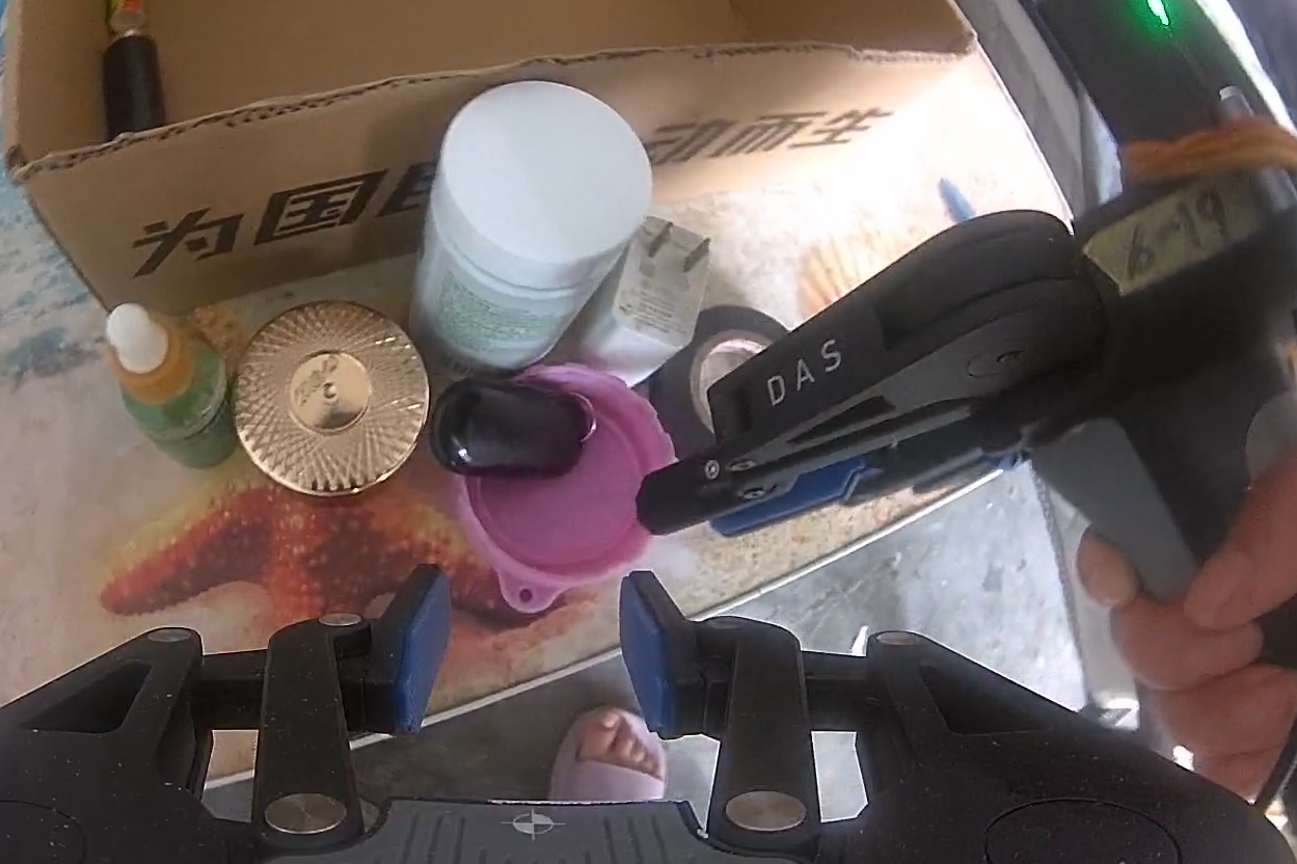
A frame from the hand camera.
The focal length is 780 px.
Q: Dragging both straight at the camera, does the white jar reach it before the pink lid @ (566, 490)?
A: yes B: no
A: A
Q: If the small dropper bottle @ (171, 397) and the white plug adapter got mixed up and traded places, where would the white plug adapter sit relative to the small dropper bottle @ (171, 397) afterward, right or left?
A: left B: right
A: A
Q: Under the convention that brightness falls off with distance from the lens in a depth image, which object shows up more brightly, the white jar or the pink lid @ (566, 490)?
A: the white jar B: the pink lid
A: A
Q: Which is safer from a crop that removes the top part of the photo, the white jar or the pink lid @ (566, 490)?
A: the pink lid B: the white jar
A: A
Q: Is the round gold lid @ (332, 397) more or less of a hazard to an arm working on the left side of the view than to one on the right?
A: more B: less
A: A
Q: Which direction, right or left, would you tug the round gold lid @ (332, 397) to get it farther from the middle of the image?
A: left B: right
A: A
